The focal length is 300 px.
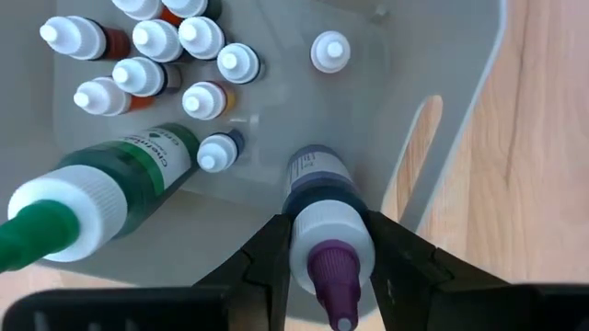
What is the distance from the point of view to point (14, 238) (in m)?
0.071

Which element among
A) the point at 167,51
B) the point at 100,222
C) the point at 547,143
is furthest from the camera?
the point at 547,143

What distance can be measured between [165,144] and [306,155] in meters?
0.068

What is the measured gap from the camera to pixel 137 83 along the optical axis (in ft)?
0.420

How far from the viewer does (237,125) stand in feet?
0.565

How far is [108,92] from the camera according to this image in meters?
0.130

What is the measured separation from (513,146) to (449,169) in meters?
0.042

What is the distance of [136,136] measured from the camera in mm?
129

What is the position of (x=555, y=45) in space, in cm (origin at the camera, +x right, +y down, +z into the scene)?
(14.5, -6.9, 16.6)

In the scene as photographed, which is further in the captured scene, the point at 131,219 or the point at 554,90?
the point at 554,90

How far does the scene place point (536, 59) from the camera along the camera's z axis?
0.168 meters

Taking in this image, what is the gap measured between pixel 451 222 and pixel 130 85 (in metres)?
0.202

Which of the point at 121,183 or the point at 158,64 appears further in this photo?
the point at 158,64

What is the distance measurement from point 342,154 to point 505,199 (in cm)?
11.5

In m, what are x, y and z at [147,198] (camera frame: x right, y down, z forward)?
(-0.056, 0.011, 0.111)

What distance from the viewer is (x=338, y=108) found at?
17.1 centimetres

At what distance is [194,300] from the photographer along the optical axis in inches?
1.38
